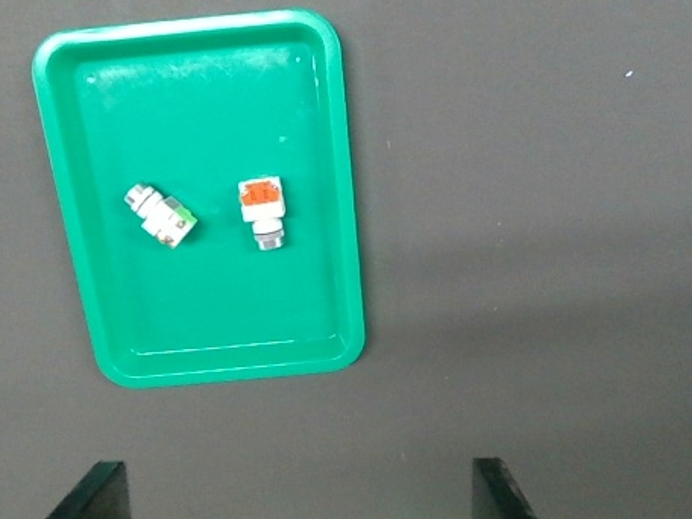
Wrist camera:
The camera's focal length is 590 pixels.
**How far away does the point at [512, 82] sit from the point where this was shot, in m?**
0.539 metres

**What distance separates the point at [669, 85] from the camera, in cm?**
54.4 centimetres

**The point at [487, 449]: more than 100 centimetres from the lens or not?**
No

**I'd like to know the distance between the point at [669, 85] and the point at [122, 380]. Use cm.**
58.9 centimetres

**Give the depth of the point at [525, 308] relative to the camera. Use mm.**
597 millimetres

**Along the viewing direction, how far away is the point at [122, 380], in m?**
0.572 metres

